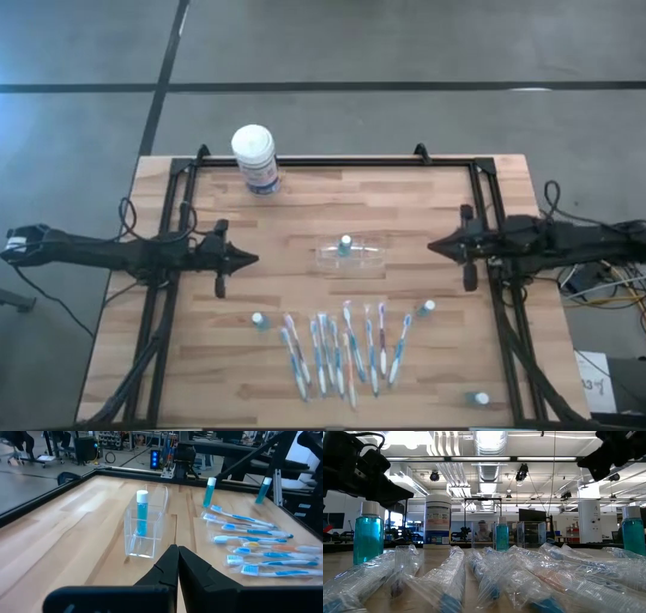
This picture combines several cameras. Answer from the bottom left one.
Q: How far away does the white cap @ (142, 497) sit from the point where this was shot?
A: around 34.5 centimetres
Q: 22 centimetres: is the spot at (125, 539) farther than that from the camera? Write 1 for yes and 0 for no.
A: 1
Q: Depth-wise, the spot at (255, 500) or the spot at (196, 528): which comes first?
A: the spot at (196, 528)
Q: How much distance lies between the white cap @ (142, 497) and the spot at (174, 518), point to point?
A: around 16.7 centimetres
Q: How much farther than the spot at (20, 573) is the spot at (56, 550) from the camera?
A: around 5.9 centimetres
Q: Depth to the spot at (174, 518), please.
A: around 48.7 centimetres
